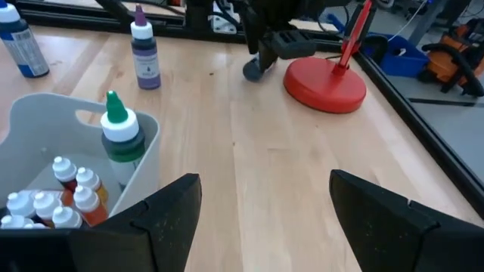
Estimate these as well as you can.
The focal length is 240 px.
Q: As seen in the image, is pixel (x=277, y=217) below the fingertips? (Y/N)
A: Y.
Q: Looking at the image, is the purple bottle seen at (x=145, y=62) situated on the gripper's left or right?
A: left
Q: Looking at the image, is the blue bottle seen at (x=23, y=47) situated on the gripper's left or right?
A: left
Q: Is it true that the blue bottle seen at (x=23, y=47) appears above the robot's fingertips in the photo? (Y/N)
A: Y.
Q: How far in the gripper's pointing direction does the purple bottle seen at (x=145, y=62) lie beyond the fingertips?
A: 26.8 centimeters ahead.
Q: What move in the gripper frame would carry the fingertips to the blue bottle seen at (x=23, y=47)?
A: Move 31.3 centimeters left, 5.7 centimeters up and 25.8 centimeters forward.
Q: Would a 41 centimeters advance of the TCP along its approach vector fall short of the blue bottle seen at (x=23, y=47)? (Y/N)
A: N
